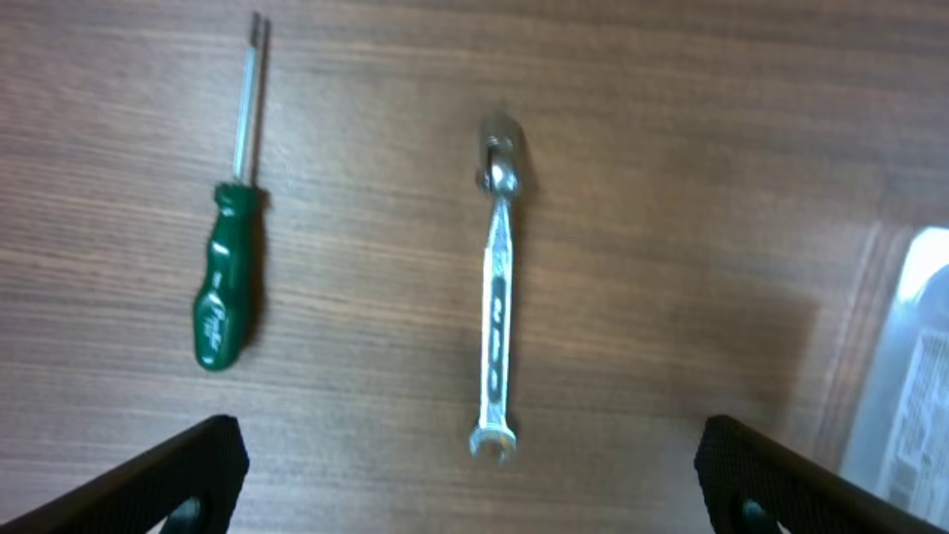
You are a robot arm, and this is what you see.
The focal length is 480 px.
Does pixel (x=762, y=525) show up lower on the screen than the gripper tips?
Yep.
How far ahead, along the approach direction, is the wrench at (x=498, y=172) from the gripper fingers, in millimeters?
About 96 mm.
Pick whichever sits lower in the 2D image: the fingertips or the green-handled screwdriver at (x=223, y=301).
The fingertips.
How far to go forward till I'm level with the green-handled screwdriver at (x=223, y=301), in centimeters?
About 8.7 cm.
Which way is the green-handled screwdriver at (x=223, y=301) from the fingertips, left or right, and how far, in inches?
Left by 3.8 in.
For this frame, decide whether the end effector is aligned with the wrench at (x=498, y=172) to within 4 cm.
Yep.
